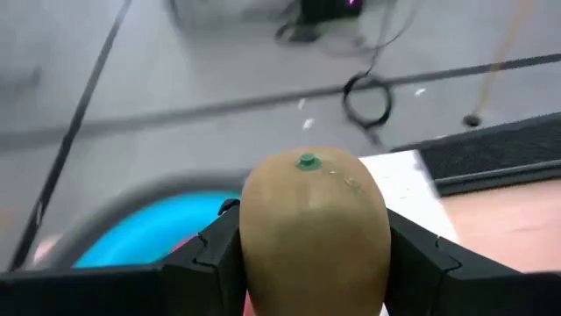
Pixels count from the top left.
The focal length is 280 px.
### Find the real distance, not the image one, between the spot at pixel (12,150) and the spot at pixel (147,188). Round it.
approx. 2.1 m

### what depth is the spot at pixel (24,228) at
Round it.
approx. 1.4 m

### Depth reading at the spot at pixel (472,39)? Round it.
approx. 2.0 m

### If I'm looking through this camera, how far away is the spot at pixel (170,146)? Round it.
approx. 1.6 m

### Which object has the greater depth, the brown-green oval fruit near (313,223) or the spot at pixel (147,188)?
the spot at pixel (147,188)

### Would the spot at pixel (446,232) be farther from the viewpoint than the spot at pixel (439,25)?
nope

